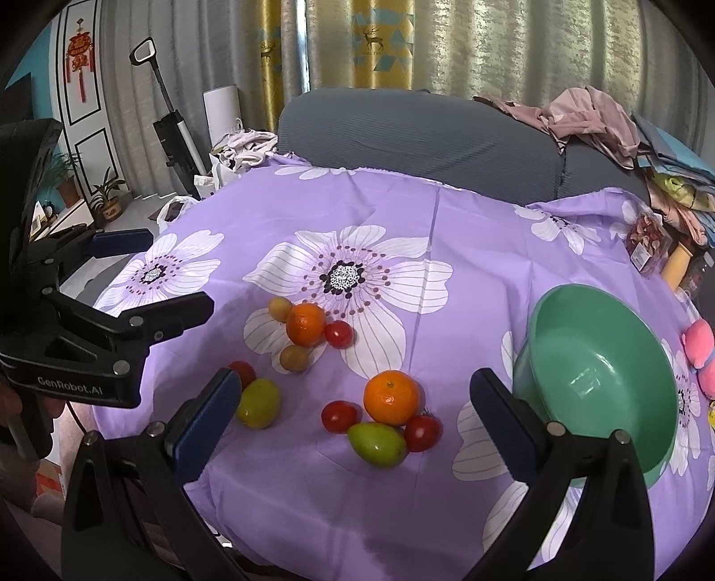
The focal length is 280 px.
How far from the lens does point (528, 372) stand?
0.169 meters

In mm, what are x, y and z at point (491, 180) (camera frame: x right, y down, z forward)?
(305, -258, 544)

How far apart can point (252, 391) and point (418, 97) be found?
0.717 m

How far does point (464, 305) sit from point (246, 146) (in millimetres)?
768

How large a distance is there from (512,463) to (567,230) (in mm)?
534

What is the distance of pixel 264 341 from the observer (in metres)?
0.268

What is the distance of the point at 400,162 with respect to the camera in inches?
23.96

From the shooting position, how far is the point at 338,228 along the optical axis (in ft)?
1.308

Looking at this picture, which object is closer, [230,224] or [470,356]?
[470,356]

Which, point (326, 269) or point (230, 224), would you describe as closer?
point (326, 269)

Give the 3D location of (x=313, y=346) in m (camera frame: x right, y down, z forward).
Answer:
(-0.046, 0.054, 0.272)

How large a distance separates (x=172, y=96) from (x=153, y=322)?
5.870 ft

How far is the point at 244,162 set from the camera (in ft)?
2.210

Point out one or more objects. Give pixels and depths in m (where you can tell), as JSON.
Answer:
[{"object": "empty green bowl", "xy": [599, 380]}, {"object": "snack packet", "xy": [645, 244]}, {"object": "green fruit", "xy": [378, 444], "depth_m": 0.173}]

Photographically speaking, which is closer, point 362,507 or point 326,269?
point 362,507

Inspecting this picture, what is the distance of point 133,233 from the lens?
15.3 cm

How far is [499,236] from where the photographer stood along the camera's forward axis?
0.408 m

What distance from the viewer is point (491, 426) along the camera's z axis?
8.4 centimetres
